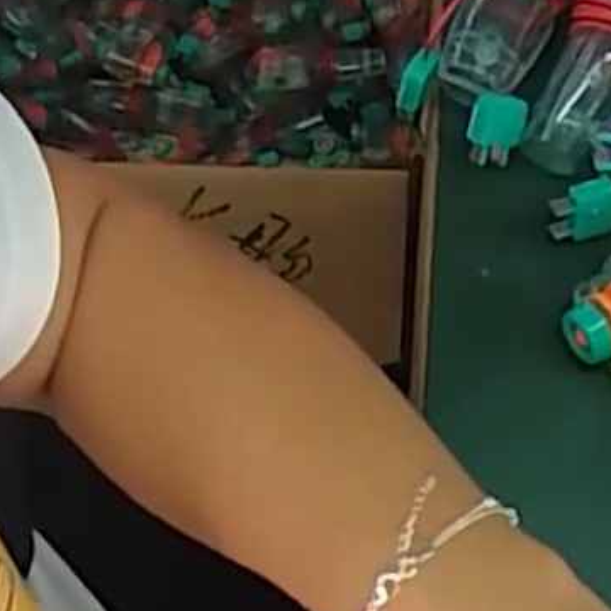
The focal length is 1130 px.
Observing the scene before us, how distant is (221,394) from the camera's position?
1.013 feet

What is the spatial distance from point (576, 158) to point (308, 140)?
632 mm

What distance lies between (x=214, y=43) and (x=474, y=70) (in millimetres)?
652

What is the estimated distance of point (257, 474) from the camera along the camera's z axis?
0.979 ft

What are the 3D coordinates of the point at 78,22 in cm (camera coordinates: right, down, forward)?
(-21.1, -26.4, 105.7)

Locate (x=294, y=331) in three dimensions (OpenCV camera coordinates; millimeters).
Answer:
(-3, 7, 320)

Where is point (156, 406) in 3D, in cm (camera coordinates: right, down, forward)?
(-4.1, 2.8, 31.5)

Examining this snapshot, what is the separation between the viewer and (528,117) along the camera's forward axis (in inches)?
15.99

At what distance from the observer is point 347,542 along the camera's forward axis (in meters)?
0.29

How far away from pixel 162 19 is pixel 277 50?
11.9cm

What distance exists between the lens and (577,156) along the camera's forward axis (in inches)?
16.17

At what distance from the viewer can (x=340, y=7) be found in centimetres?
105.4

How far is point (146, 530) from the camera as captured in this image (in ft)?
1.66

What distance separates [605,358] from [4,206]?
0.655 feet

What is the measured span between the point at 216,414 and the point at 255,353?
20mm

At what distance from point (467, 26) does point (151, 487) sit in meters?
0.21

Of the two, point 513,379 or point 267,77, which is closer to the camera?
point 513,379

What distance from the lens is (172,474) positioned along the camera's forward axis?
320 mm

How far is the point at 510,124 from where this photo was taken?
40.5 cm
